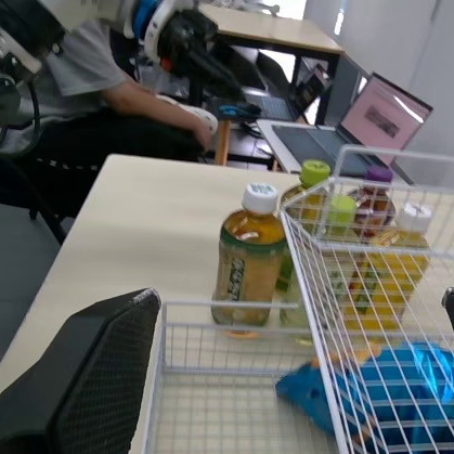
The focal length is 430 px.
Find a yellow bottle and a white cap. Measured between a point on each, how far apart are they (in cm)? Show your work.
Yellow bottle: pixel (387, 276), depth ≈ 38.4 cm
White cap: pixel (260, 199), depth ≈ 35.4 cm
Difference across the image ≈ 13.1 cm
Depth difference = 38.4 - 35.4 = 3.0 cm
Distance = sqrt(difference across the image^2 + depth difference^2) = sqrt(13.1^2 + 3.0^2) = 13.4 cm
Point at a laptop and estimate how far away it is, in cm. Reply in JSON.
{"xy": [385, 116], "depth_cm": 113.9}
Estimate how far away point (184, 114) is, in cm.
120.6
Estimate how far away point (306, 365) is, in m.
0.335
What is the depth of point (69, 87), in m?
1.016
